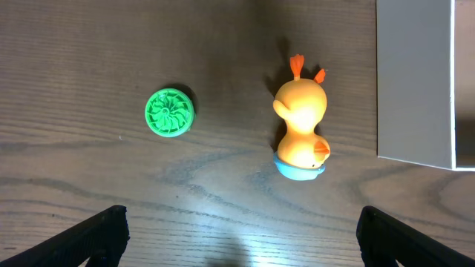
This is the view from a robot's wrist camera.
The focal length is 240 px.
L/R of the toy at (302, 153) w.r.t. gripper: right
TCP approach offset of the toy at (302, 153): 130 mm
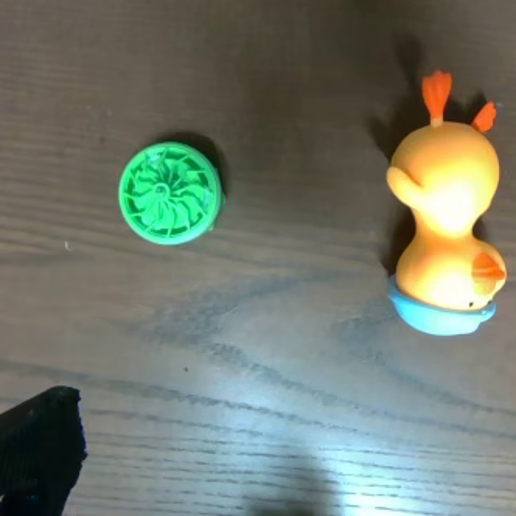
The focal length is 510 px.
L/R of the toy at (448, 280) w.r.t. gripper: right
TCP approach offset of the toy at (448, 280): 130 mm
